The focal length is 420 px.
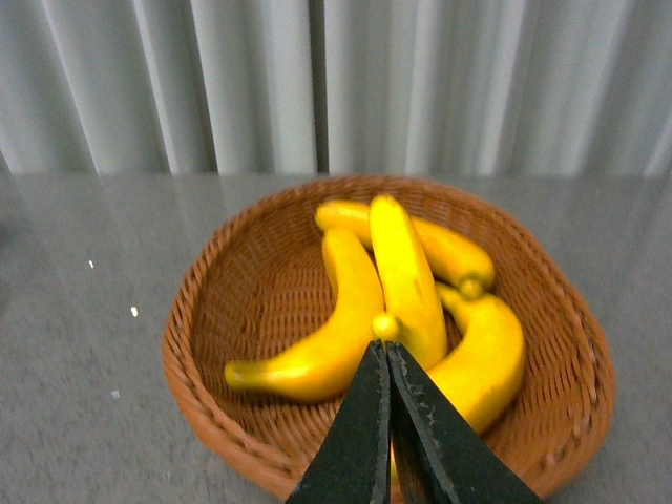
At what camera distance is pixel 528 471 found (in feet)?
0.558

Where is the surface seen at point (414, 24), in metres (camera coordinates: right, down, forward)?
(0.100, -0.300, 0.536)

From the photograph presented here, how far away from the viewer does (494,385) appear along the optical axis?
8.87 inches

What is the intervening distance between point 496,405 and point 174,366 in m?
0.171

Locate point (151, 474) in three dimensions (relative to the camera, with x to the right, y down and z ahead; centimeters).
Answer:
(-10.6, 12.4, 23.7)

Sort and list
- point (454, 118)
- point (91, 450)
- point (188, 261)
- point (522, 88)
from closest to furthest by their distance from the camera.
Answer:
point (91, 450) < point (188, 261) < point (522, 88) < point (454, 118)

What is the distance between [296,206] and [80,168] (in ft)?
1.529

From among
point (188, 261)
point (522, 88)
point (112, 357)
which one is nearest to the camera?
point (112, 357)

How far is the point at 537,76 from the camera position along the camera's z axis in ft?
1.885

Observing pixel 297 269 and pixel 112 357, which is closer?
pixel 112 357

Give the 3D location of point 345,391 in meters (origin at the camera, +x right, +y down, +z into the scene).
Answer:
(0.006, 0.087, 0.270)

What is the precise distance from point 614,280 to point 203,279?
373 mm

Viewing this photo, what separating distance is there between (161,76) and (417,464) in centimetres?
61.7

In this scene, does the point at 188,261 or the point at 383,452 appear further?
the point at 188,261

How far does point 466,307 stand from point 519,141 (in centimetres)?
42.9

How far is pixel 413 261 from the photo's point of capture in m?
0.310

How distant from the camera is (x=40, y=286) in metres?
0.388

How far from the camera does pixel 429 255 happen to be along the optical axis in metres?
0.354

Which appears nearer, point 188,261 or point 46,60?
point 188,261

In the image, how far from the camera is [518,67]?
55.0 cm

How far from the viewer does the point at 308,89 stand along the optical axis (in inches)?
22.52

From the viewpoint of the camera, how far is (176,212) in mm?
520

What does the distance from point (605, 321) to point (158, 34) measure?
0.600 meters
